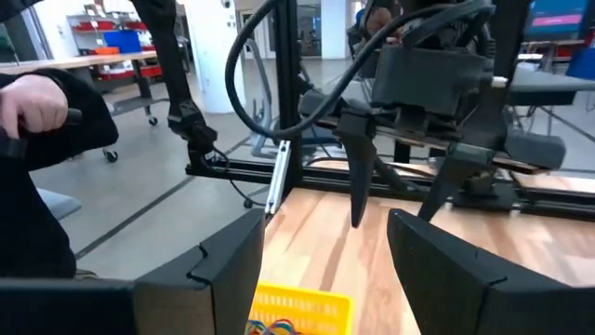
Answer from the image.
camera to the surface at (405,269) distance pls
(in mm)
The surface at (405,269) sits about 90 mm away.
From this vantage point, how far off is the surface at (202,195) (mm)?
About 2364 mm.
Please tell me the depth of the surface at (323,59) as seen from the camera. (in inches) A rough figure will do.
201 in or so.
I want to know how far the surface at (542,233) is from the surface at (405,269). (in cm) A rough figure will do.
About 54 cm, straight-line.
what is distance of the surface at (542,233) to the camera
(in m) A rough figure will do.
Looks like 0.48 m.
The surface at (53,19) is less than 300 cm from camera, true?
no
